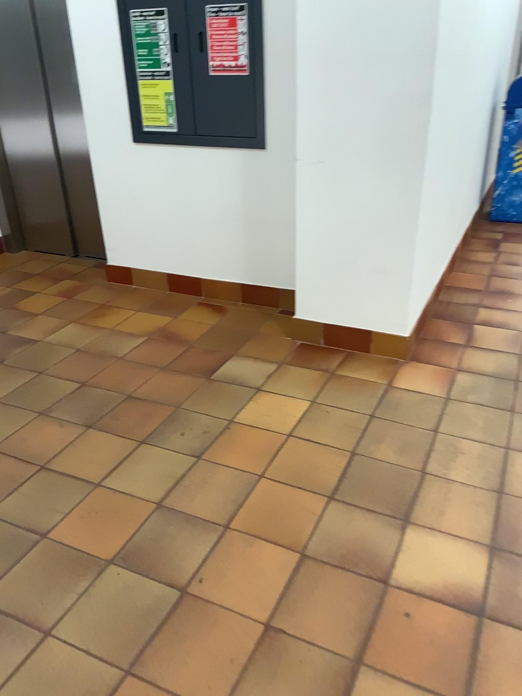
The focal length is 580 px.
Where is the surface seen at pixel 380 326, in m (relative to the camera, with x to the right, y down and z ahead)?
(0.56, -0.07, 2.66)

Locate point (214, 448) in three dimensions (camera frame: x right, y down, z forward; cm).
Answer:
(-17, 40, 212)

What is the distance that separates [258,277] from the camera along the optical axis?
3.26 m

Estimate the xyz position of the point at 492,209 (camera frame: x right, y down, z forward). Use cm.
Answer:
(183, -103, 454)

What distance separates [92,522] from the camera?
181cm

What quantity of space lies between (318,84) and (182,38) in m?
0.92

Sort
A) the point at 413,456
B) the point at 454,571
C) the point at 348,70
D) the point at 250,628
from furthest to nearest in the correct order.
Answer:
the point at 348,70 > the point at 413,456 > the point at 454,571 > the point at 250,628

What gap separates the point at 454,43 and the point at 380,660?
2.24 m

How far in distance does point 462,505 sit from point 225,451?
2.70 feet

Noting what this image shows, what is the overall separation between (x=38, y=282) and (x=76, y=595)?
8.49 ft

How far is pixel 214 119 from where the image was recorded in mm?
2941

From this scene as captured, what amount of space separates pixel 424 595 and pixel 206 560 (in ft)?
1.99

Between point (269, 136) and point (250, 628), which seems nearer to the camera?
point (250, 628)

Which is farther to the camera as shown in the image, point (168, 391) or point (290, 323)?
point (290, 323)

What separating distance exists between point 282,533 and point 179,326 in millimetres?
1551

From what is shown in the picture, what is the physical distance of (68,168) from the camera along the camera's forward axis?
3.91 m

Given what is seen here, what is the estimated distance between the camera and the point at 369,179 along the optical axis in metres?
2.40

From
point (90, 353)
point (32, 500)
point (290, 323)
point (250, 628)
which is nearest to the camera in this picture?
point (250, 628)

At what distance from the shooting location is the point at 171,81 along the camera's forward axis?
2941 mm

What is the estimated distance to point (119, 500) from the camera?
6.20ft

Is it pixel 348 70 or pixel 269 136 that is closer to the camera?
pixel 348 70

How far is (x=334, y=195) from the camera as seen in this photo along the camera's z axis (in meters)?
2.50

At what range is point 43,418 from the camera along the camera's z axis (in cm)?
232
